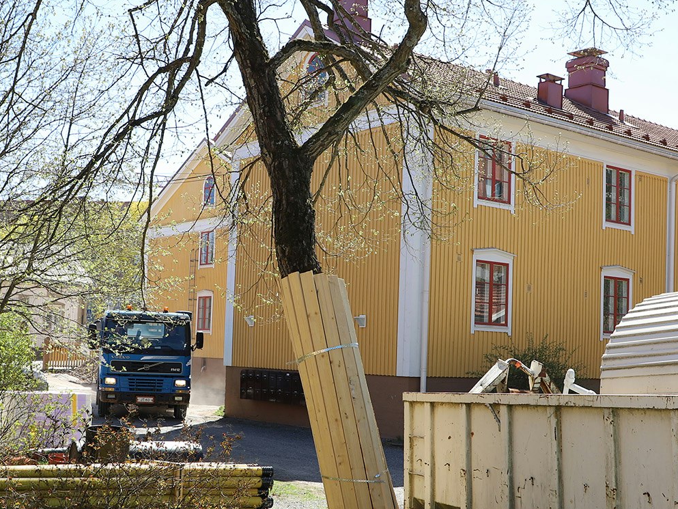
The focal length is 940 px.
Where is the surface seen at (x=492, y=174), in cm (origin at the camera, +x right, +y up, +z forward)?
(358, 186, 2241)

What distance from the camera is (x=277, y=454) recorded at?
17426mm

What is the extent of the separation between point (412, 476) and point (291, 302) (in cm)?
222

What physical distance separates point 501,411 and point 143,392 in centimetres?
1535

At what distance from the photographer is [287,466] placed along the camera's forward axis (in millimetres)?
15601

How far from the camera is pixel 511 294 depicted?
22.3 meters

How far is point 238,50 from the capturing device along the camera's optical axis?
8647mm

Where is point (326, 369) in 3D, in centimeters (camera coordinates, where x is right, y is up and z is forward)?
(-10, -96, 783)

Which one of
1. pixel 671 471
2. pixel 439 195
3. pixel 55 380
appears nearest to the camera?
pixel 671 471

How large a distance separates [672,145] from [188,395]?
1489cm

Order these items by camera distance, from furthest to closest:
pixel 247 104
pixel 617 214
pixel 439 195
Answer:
pixel 617 214 → pixel 439 195 → pixel 247 104

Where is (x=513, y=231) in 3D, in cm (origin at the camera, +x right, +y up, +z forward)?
(407, 53, 2243)

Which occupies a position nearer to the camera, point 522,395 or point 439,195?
point 522,395

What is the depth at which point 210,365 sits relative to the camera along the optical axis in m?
29.5

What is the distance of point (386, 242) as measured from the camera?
69.9 feet

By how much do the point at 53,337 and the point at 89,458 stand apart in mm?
9913

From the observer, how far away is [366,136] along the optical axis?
20973 mm

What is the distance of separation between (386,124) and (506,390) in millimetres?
13515

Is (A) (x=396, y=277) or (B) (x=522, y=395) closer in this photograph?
(B) (x=522, y=395)

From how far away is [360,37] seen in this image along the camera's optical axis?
36.4 feet

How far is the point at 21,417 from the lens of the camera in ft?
39.8

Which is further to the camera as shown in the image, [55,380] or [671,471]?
[55,380]

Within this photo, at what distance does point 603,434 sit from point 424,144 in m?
4.45
